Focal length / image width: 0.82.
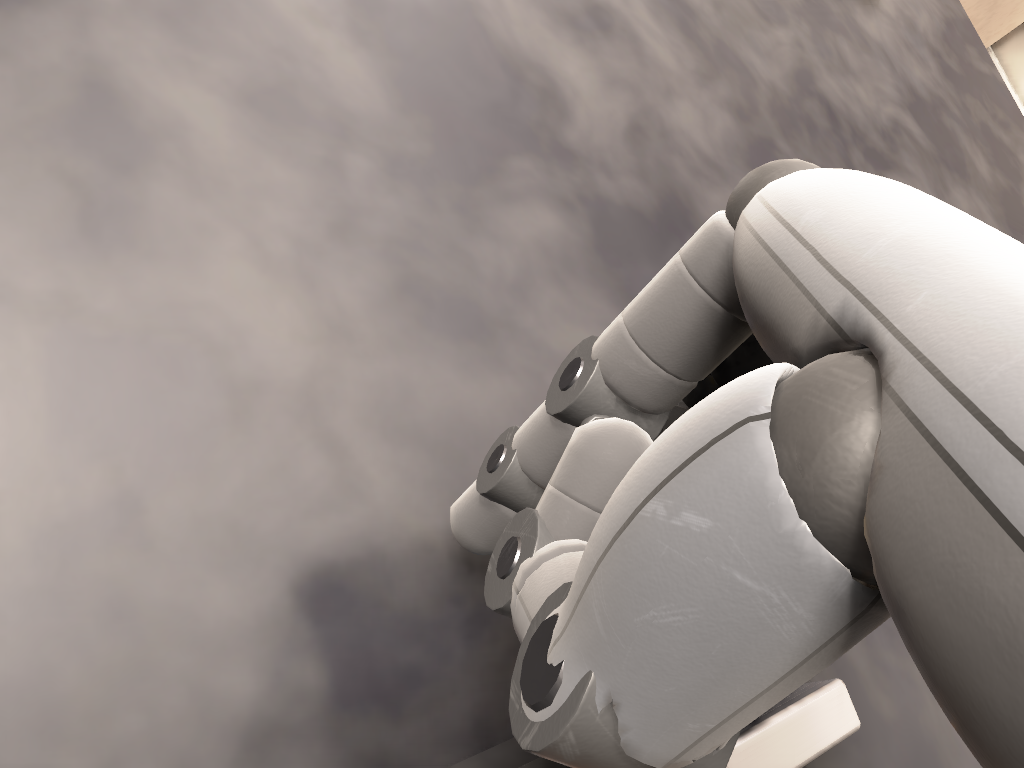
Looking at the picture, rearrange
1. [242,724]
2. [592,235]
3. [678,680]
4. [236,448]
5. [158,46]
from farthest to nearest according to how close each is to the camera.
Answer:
[592,235] > [158,46] > [236,448] > [242,724] > [678,680]

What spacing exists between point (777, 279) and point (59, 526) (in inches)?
5.03

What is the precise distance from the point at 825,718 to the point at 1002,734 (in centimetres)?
17.3

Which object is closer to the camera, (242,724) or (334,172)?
(242,724)

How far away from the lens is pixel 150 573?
15.5cm

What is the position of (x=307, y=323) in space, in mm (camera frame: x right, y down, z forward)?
(-47, -14, 195)

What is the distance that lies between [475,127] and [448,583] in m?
0.139

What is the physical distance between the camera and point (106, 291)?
171 mm

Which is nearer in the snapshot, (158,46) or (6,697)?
(6,697)

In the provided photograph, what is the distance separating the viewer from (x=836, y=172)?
117mm

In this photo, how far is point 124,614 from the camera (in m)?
0.150

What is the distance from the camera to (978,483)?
2.56 inches

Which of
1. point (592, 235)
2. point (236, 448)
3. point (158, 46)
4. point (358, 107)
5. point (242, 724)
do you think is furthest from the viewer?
point (592, 235)

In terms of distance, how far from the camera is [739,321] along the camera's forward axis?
138 mm

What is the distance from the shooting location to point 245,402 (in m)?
0.179

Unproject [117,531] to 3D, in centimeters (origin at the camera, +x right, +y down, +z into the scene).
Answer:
(-7.2, 2.7, 15.5)

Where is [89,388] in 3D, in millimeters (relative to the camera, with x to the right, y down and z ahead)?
(-81, 1, 162)

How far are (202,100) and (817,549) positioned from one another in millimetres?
181

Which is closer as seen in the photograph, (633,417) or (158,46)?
(633,417)

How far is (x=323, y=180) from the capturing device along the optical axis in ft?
0.703

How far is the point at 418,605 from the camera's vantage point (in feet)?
0.598

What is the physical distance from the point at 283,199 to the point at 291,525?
0.266 ft

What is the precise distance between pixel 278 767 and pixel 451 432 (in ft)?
0.271
